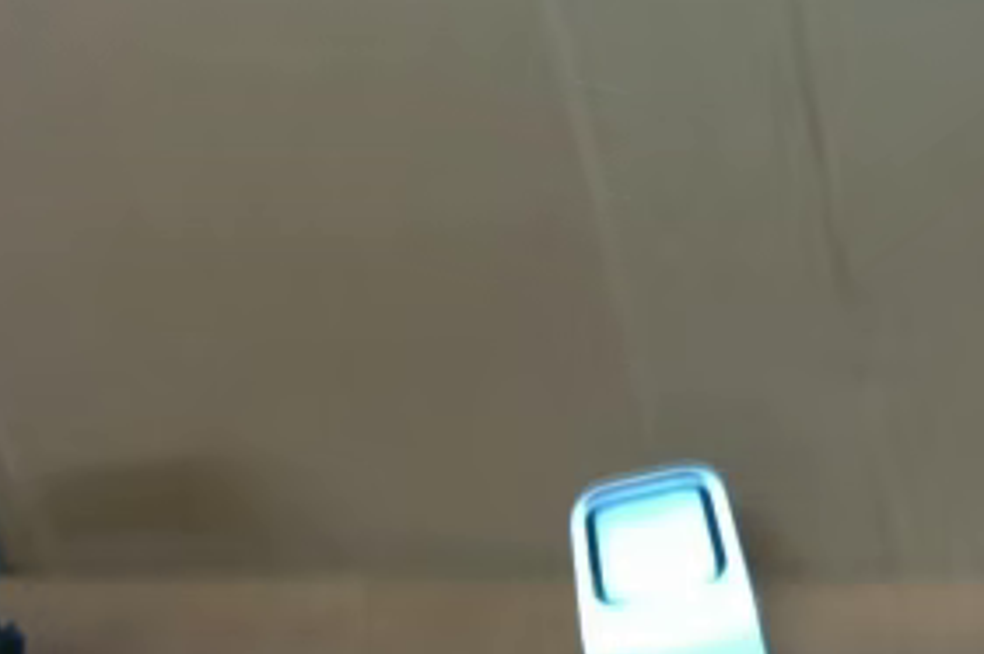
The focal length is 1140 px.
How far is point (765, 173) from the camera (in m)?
0.637
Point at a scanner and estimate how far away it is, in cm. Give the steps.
Pixel: (667, 603)
Endpoints: (579, 621), (751, 586)
Size in the image = sqrt((751 - 579)^2 + (621 - 586)^2) = 176 px
True size: about 9.0 cm
Distance from the camera = focal length * true size / size in the image = 1140 * 9.0 / 176 = 58.3 cm
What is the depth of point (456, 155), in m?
0.714
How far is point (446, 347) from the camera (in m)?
0.763
